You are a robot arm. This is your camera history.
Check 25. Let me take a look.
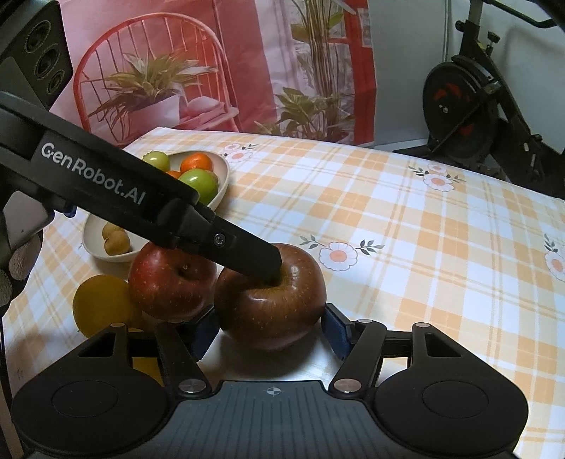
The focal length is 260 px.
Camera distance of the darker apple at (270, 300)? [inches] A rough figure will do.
5

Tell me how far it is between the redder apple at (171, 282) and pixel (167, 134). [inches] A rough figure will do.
19

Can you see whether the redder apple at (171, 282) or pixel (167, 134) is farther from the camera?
pixel (167, 134)

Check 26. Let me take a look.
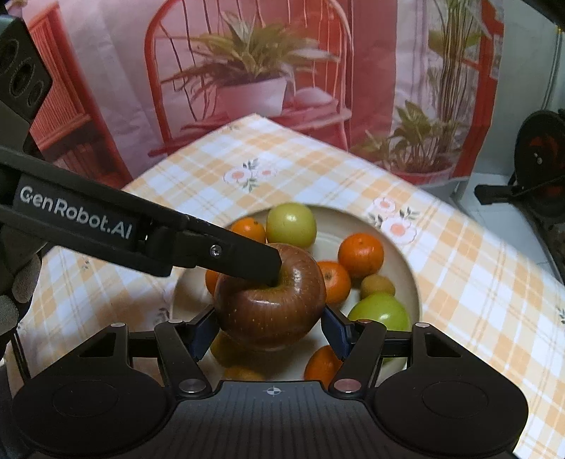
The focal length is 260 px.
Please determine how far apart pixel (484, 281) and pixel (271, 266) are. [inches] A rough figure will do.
9

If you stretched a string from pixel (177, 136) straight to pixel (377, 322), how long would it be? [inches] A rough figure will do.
22

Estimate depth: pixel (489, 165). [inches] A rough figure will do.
38

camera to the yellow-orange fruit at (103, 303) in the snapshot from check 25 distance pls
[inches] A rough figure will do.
6

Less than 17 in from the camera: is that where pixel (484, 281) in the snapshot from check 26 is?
yes

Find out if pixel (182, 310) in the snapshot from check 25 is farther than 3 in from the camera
yes

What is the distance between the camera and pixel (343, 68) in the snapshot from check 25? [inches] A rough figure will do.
27

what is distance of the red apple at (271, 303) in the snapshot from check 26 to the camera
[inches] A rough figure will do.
4

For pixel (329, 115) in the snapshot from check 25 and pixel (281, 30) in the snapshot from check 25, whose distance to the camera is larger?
pixel (329, 115) in the snapshot from check 25

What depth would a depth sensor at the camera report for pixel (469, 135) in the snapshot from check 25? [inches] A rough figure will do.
32

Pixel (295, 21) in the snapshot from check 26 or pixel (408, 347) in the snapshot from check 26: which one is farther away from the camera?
pixel (295, 21) in the snapshot from check 26

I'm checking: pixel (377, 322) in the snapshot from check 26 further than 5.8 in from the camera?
no

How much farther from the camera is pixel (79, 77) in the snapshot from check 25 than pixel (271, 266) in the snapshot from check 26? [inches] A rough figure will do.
12

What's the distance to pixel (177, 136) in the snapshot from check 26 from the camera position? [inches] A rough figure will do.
20

